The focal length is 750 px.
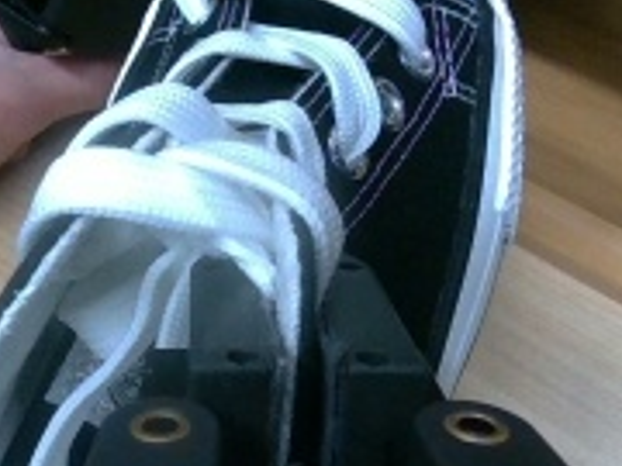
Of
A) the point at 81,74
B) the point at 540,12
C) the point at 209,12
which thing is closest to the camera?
the point at 209,12

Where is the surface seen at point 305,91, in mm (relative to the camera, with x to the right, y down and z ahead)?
(-1, -25, 138)

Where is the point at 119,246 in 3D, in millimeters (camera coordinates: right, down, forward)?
(-30, 2, 116)

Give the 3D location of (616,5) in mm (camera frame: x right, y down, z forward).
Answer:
(125, -95, 340)

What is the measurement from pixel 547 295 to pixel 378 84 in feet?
0.534

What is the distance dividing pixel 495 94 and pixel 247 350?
0.075 metres

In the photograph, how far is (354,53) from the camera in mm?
137

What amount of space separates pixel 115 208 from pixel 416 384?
4.4cm

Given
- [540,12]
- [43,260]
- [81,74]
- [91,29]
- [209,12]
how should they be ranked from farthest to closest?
[540,12]
[81,74]
[91,29]
[209,12]
[43,260]

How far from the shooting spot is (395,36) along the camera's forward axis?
136mm

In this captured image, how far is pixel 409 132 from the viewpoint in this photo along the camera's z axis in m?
0.137

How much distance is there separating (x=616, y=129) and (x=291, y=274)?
24.5 cm

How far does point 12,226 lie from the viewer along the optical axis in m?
0.290

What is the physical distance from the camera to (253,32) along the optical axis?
5.63 inches

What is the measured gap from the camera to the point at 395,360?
8.1 centimetres

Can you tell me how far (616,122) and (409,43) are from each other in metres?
0.199

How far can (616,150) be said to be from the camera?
0.991ft

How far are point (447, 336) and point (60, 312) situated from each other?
0.212 feet

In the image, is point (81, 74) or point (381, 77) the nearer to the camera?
point (381, 77)

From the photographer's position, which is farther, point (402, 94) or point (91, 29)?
point (91, 29)

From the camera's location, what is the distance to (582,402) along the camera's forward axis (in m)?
0.257

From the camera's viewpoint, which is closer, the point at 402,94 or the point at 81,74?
the point at 402,94

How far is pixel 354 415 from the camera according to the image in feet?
0.258
